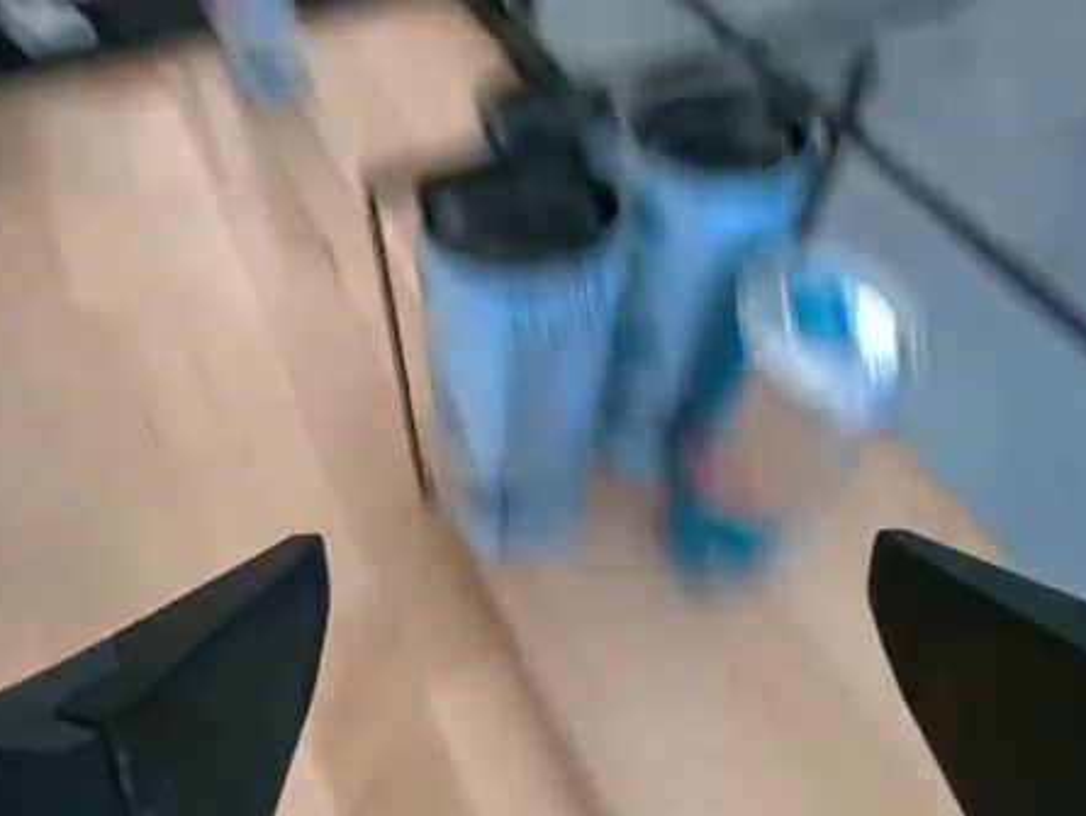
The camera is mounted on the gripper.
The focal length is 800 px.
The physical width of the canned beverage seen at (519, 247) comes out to 53 millimeters.
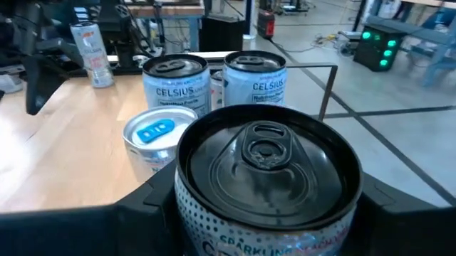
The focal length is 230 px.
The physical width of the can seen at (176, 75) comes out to 53 millimeters.
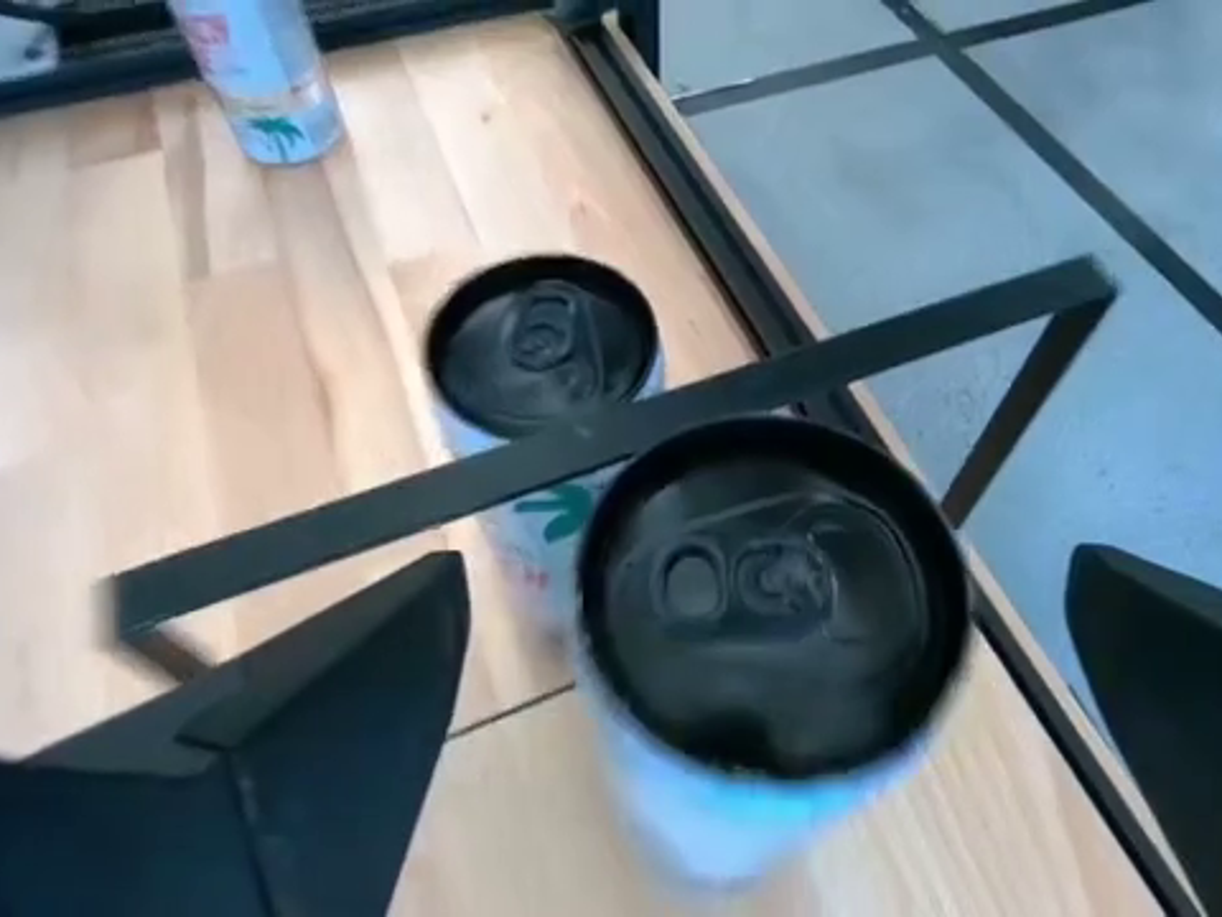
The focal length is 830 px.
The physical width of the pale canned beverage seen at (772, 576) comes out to 53 millimeters.
